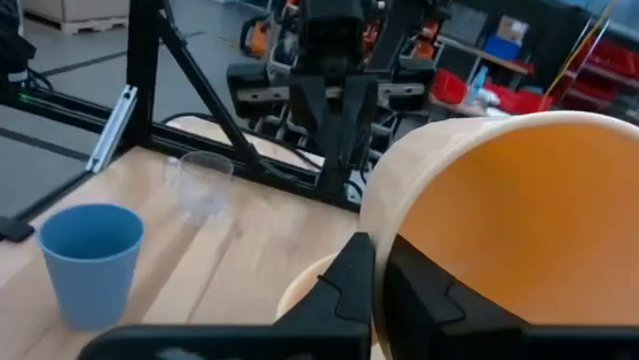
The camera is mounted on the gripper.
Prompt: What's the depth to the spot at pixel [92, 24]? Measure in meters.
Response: 3.580 m

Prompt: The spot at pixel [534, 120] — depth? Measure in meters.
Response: 0.086 m

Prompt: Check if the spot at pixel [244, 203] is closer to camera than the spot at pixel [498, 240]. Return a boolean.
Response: false

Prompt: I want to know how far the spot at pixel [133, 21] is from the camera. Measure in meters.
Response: 0.572 m

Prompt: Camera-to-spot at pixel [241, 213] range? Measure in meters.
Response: 0.592 m

